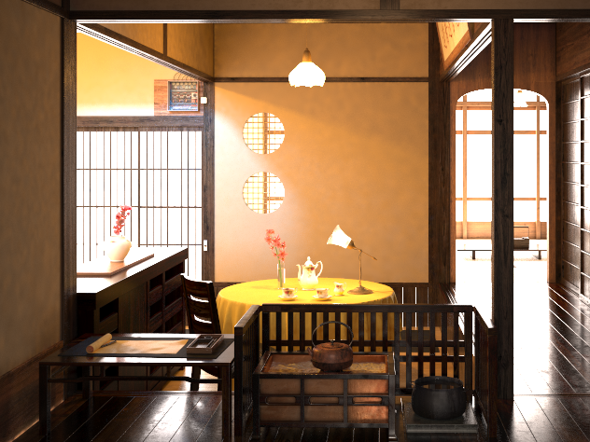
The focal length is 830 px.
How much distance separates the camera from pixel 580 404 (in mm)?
4238

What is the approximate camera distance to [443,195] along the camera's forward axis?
8152mm

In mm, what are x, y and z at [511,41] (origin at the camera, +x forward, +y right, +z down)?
(4211, 1132, -940)

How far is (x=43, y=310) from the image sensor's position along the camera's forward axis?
14.0 feet

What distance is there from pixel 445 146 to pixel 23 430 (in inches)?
204

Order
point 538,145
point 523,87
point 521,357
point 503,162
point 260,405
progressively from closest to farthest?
1. point 260,405
2. point 503,162
3. point 521,357
4. point 523,87
5. point 538,145

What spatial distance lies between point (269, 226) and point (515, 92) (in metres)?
9.63

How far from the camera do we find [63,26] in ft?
14.3

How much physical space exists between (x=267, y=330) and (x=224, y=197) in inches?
161

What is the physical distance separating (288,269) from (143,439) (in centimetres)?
456

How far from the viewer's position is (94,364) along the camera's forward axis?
3931 millimetres

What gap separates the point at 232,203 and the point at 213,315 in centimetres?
336

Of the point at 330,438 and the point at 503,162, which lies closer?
the point at 330,438

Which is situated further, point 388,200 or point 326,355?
point 388,200

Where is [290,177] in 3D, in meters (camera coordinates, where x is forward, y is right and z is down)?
(8.30, -0.04, -0.44)

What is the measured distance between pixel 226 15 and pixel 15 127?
4.00 ft

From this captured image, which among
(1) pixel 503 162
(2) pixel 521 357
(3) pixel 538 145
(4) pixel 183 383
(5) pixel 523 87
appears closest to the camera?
(1) pixel 503 162

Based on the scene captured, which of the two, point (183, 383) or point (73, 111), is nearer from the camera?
point (73, 111)

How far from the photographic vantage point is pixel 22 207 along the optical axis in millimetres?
3976

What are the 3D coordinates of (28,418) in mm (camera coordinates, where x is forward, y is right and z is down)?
(4089, -1242, 918)

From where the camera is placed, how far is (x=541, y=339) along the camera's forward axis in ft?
18.7

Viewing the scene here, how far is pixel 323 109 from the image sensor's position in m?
8.21

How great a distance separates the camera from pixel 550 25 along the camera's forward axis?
7.92 metres
